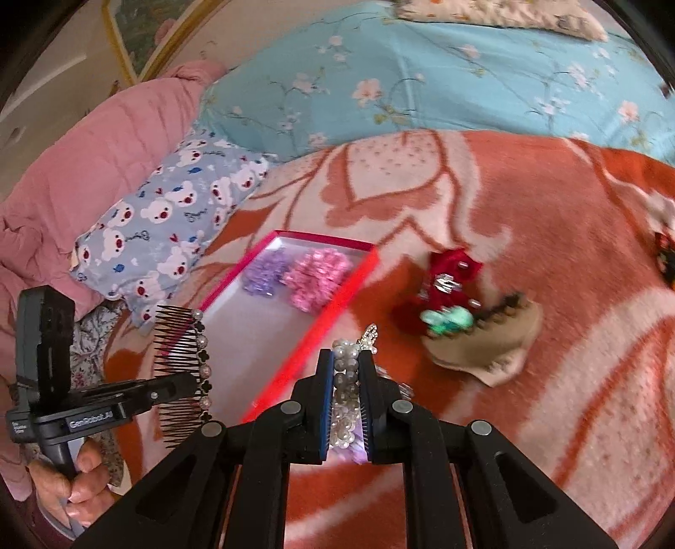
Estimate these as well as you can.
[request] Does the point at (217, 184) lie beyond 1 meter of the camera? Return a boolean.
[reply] false
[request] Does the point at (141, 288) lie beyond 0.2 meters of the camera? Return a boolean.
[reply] true
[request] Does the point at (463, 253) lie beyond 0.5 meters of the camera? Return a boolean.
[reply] false
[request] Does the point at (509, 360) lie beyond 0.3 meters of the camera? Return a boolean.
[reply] false
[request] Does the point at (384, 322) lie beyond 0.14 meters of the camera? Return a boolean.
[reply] true
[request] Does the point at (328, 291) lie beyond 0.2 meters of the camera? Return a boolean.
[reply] true
